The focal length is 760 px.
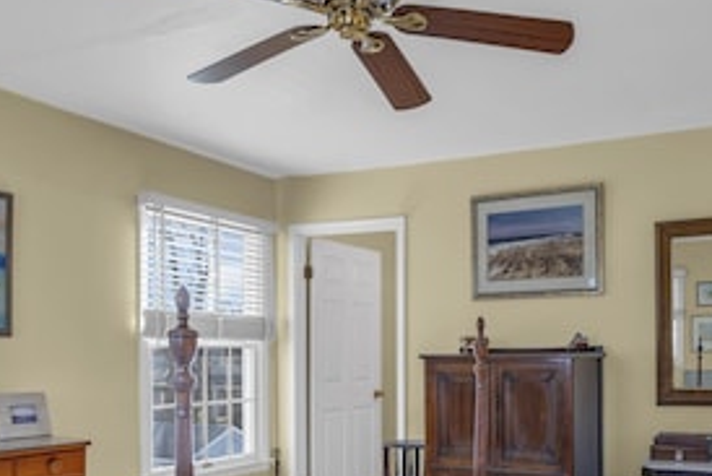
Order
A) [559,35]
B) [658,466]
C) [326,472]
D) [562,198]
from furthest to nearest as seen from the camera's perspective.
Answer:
1. [326,472]
2. [562,198]
3. [658,466]
4. [559,35]

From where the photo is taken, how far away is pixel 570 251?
4.47 metres

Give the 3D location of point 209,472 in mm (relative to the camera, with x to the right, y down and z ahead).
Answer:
(-906, 1492, 4841)

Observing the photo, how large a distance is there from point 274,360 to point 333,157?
1.48 metres

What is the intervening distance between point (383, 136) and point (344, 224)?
973mm

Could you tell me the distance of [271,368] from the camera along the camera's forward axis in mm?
5406

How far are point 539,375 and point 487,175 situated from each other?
57.5 inches

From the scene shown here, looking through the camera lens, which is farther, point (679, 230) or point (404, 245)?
point (404, 245)

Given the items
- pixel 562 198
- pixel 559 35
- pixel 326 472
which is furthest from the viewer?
pixel 326 472

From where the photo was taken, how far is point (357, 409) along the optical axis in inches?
228

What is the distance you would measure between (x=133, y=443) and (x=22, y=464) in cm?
110

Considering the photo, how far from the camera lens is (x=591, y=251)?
4.38 m

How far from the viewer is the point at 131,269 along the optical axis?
4602 mm

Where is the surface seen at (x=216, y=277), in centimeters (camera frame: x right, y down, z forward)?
(-86, 28, 512)

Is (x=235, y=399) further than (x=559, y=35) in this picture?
Yes

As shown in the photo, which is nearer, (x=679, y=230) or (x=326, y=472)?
(x=679, y=230)

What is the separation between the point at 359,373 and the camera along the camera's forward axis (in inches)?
231

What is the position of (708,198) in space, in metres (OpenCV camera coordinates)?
(1.97, -0.22, 4.06)

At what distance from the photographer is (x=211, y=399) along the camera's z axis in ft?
16.4

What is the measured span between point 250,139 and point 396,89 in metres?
2.21

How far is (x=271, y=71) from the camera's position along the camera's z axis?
363 cm

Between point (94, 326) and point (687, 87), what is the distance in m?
3.31

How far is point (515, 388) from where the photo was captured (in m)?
3.98
